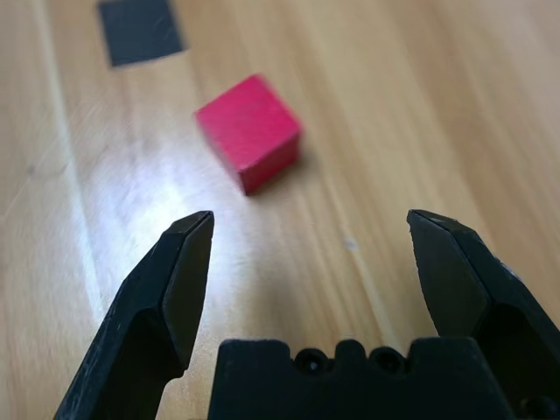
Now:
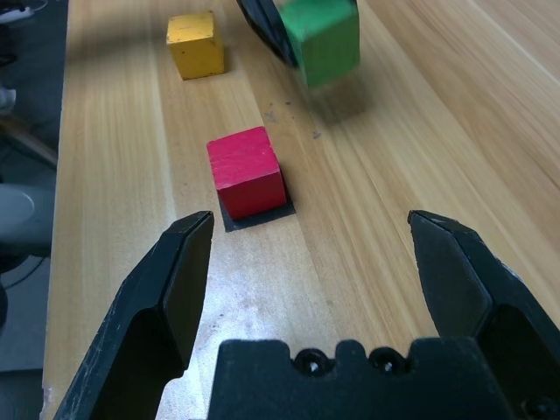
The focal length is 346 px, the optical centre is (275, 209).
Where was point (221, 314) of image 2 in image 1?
[107, 146]
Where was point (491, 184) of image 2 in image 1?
[386, 27]
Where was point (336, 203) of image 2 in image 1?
[230, 40]
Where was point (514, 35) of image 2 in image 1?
out of view
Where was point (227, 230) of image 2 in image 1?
[113, 65]
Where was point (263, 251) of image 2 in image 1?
[151, 86]
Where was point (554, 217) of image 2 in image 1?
[435, 61]
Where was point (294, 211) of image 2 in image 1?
[185, 46]
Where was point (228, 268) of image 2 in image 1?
[114, 102]
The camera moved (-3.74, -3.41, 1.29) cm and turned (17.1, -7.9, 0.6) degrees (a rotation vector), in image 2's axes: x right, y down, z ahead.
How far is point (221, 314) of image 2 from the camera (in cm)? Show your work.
Match in image 1: (107, 146)
Lens distortion: small
With the camera's turn undone = (107, 146) rotated by (-17.1, 7.9, -0.6) degrees = (164, 252)
Shift in y = 252 - 314 = -62 px
Pixels from centre = 252 - 209 = 43 px
Depth = (focal length · move down - pixels from centre · move ahead) / shift = (346 · (-3.41) - 43 · 1.29) / (-62) = (-1179.86 - 55.47) / (-62) = -1235.33 / (-62) = 19.9 cm
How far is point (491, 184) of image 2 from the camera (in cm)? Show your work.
Match in image 1: (386, 27)
Lens distortion: small
With the camera's turn undone = (386, 27) rotated by (-17.1, 7.9, -0.6) degrees = (425, 137)
Shift in x = 425 - 491 = -66 px
Pixels from centre = 425 - 275 = 150 px
Depth = (focal length · move right - pixels from centre · move ahead) / shift = (346 · (-3.74) - 150 · 1.29) / (-66) = (-1294.04 - 193.5) / (-66) = -1487.54 / (-66) = 22.5 cm
